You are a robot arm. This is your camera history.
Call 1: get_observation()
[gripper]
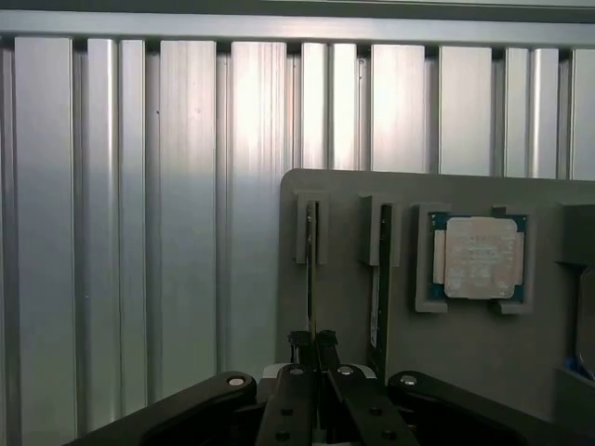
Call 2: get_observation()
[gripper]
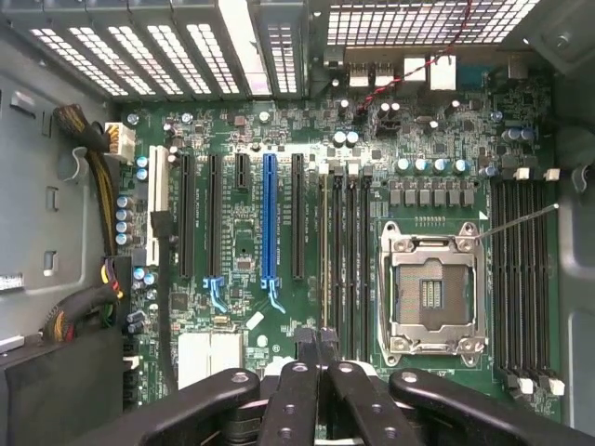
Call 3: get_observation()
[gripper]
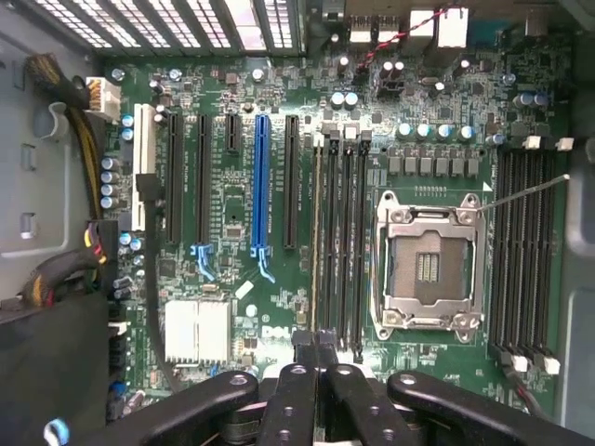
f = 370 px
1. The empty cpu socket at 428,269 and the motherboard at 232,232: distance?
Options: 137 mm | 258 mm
137 mm
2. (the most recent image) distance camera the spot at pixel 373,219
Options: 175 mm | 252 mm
252 mm
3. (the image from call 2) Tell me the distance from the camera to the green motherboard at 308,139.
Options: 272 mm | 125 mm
272 mm
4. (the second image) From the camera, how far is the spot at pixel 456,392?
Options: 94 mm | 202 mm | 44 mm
94 mm
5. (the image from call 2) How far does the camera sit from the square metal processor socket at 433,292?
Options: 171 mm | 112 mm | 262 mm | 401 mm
262 mm
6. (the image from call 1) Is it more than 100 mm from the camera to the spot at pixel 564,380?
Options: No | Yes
Yes
